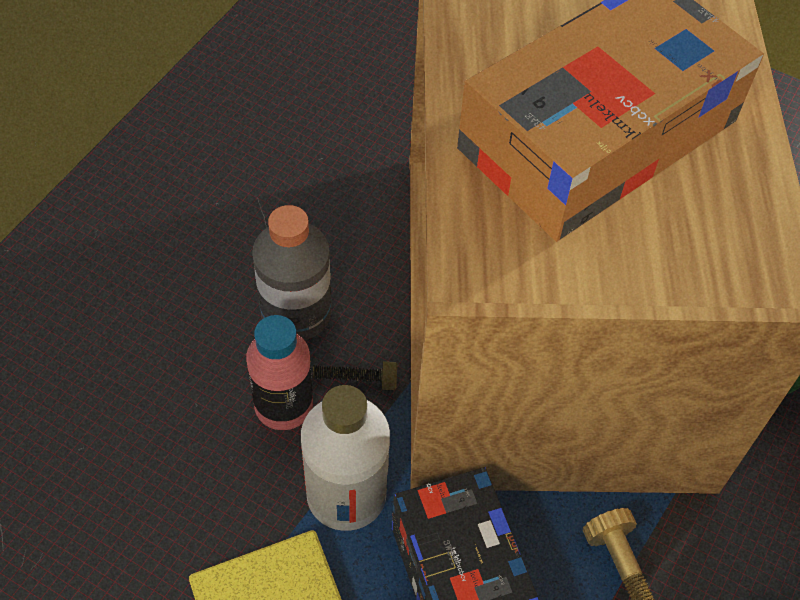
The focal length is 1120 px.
<question>How far from the camera would you say the box at (x=603, y=105) is, in millimetres? Roughly is fine. Number only.</question>
<answer>660</answer>
<question>I'm trying to figure out if the bolt at (x=348, y=373) or the bottle at (x=345, y=459) is closer to the camera. Which?</question>
<answer>bottle</answer>
<question>Please tell me the depth of the spot at (x=444, y=395) as seen from the camera. Report lengths in millimetres. Roughly is fine. Number only.</question>
<answer>733</answer>
<question>how far between the box at (x=603, y=105) and the spot at (x=605, y=299)
Report lengths in millimetres. Roughly is fine. Number only.</question>
<answer>115</answer>
<question>At what distance from the camera does the spot at (x=439, y=452) appear, in millimetres? Roughly is fine. Number only.</question>
<answer>806</answer>
<question>How much depth separates the spot at (x=794, y=196) from the spot at (x=459, y=463), in millimetres? Roughly is fine. Number only.</question>
<answer>113</answer>
